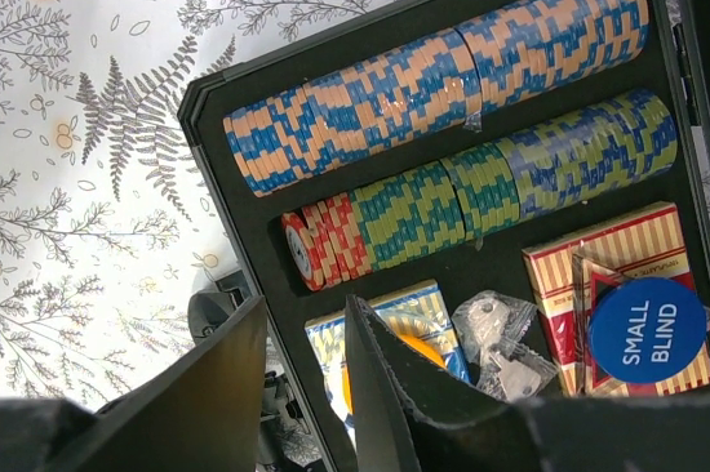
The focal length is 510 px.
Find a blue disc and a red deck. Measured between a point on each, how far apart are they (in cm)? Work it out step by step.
Blue disc: at (649, 328), depth ~ 21.6 cm
Red deck: at (566, 277), depth ~ 22.6 cm
Gap in the image plane ~ 3.8 cm
Depth gap = 22.6 - 21.6 = 1.0 cm
Distance = sqrt(gap in the image plane**2 + depth gap**2) = sqrt(3.8**2 + 1.0**2) = 3.9 cm
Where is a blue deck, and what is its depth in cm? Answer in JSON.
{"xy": [398, 316], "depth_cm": 23.1}
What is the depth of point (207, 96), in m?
0.224
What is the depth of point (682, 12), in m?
0.199
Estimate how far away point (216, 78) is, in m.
0.221
